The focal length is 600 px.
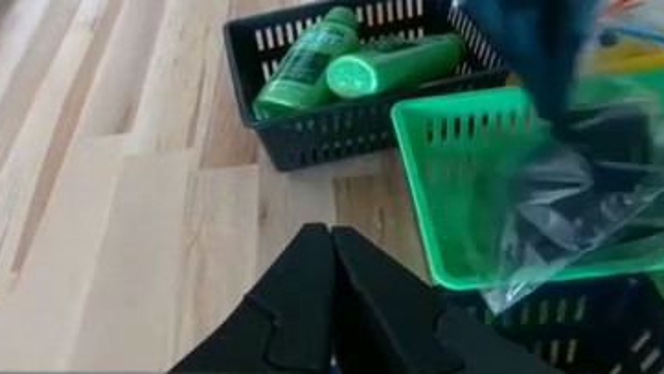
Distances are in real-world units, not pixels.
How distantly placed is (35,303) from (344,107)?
0.197 meters

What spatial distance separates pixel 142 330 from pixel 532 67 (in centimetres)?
22.2

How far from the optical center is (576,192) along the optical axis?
247 mm

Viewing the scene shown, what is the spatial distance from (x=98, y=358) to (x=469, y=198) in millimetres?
207

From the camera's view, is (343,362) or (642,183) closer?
(343,362)

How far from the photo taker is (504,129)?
32.1cm

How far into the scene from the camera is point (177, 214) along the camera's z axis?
34.6cm

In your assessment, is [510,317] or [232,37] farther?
[232,37]

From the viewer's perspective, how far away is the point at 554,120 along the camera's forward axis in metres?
0.274

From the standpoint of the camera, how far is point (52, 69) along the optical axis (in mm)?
468

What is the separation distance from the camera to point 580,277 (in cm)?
23.0

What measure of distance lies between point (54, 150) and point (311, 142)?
189 millimetres

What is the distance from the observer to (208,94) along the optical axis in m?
0.424

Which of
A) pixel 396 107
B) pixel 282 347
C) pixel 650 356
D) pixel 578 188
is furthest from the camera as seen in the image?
pixel 396 107

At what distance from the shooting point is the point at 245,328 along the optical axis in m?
0.069

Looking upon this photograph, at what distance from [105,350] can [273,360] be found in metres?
0.256

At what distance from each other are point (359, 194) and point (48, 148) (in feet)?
0.725

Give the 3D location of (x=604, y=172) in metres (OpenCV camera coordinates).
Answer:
(0.108, -0.006, 0.249)

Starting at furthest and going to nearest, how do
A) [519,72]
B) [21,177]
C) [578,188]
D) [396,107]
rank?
[21,177] → [396,107] → [519,72] → [578,188]

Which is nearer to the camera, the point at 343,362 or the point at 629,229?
the point at 343,362

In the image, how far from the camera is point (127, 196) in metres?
0.360

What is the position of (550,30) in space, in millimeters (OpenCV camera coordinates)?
(94, -68, 265)

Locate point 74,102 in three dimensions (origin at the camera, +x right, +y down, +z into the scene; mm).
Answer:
(-196, -64, 434)
